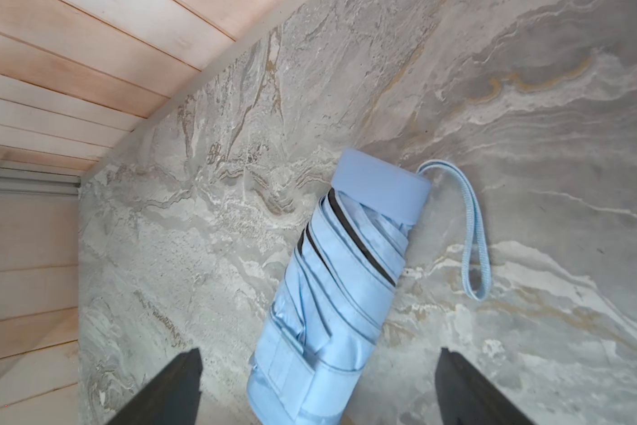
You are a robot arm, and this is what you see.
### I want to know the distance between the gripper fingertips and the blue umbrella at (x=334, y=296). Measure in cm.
around 6 cm

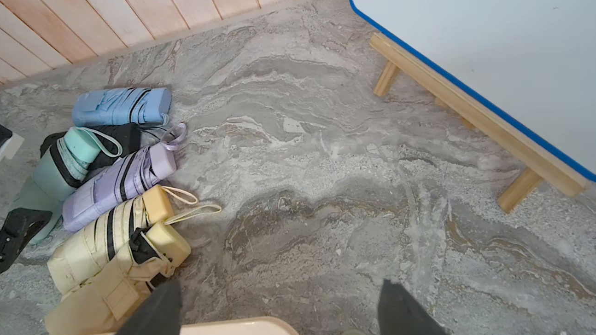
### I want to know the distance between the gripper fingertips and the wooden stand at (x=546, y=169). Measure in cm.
around 26 cm

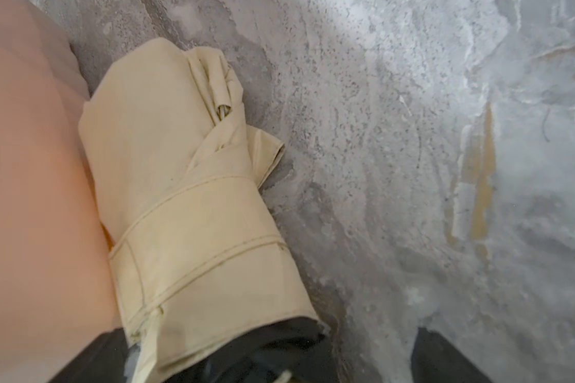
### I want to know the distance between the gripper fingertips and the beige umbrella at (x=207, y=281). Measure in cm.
around 3 cm

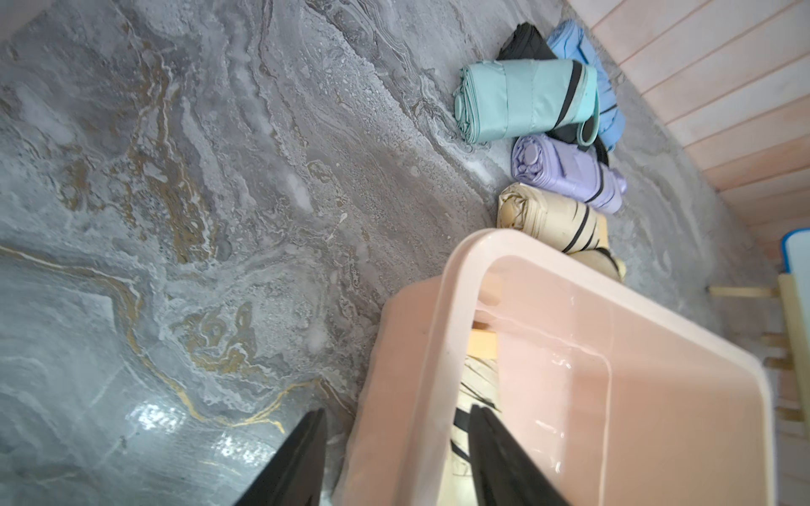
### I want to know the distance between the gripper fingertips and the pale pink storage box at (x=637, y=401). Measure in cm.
around 29 cm

